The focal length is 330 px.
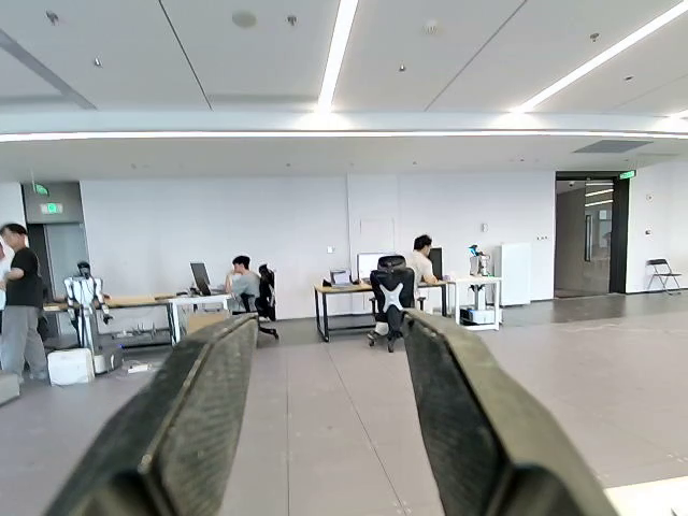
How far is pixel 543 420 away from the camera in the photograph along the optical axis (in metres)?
0.06

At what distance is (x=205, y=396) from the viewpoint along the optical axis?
6.5cm

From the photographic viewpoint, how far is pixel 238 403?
0.265 ft

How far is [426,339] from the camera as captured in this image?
77 mm

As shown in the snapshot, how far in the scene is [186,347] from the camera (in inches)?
2.92

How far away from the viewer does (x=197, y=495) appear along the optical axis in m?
0.06

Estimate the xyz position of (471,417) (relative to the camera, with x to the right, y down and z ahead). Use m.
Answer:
(0.024, 0.024, 0.059)

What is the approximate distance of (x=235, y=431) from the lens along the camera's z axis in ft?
0.26

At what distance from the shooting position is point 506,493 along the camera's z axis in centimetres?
5.3

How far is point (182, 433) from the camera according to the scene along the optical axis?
0.190 ft
